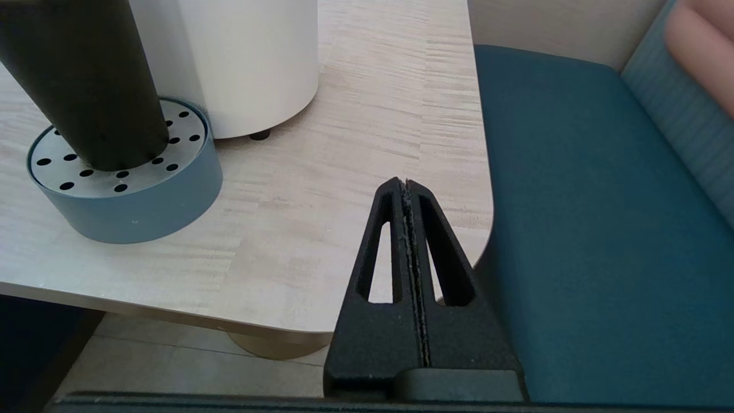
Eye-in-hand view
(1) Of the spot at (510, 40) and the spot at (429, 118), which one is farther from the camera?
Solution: The spot at (510, 40).
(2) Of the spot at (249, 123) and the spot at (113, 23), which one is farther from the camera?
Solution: The spot at (249, 123).
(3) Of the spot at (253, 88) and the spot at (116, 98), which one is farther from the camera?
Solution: The spot at (253, 88).
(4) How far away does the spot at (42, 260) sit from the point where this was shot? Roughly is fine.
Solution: Approximately 0.26 metres.
